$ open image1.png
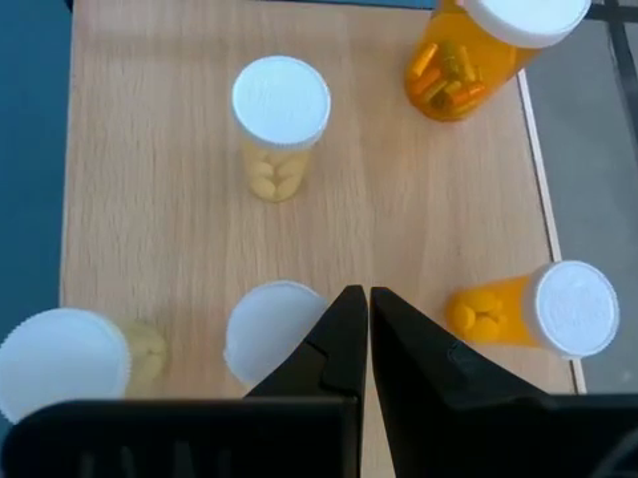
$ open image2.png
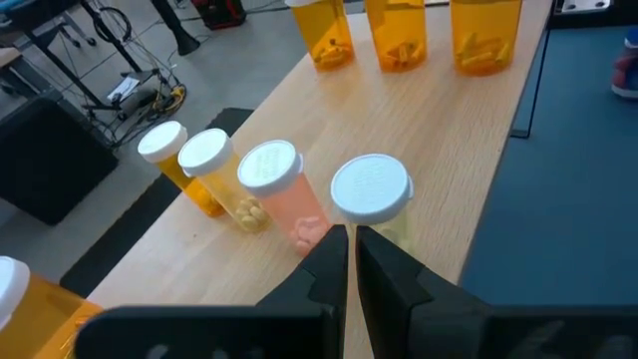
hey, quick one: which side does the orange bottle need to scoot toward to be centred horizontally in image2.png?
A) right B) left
A) right
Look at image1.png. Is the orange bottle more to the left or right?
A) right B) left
A) right
